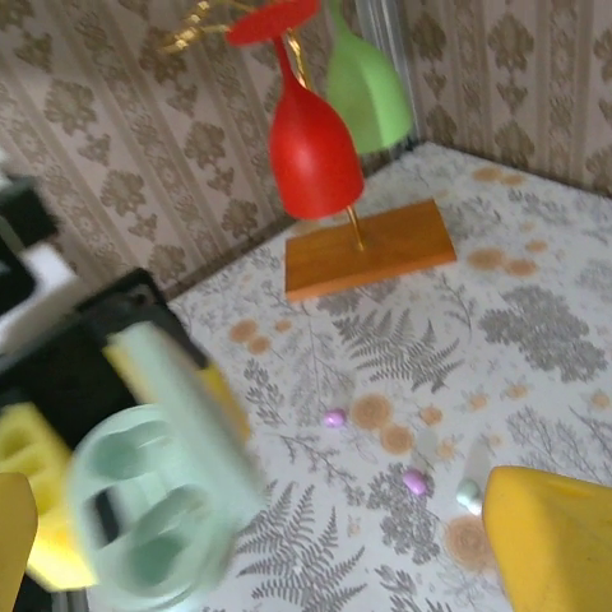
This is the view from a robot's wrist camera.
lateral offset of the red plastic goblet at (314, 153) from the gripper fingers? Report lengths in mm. 54 right
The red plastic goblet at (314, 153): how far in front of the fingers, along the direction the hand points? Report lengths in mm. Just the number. 371
